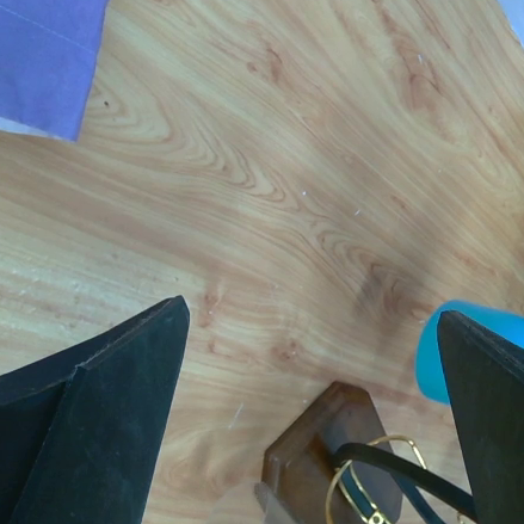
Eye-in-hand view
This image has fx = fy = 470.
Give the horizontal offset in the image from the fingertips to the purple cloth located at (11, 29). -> 0.139 m left
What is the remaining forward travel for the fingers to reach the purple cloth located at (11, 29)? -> Approximately 0.128 m
